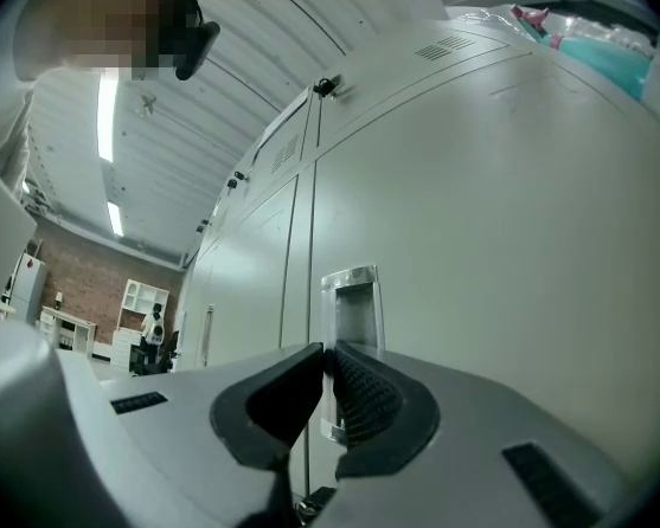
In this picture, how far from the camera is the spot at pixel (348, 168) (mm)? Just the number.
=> 146
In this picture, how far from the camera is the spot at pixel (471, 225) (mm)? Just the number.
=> 73
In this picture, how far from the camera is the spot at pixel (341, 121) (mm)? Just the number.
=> 185
